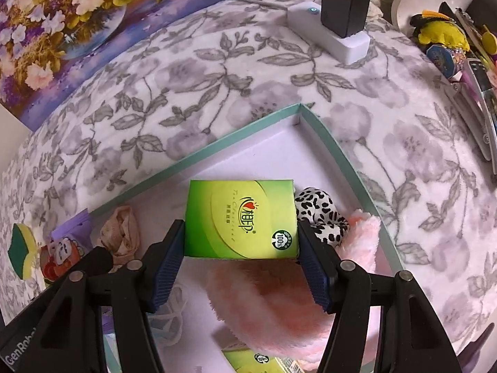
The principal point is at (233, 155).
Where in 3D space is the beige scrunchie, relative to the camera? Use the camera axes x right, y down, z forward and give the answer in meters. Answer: (-0.112, 0.060, 0.173)
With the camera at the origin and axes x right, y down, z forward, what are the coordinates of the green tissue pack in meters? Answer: (0.001, 0.028, 0.114)
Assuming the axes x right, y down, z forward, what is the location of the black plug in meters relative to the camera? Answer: (0.109, -0.163, 0.169)
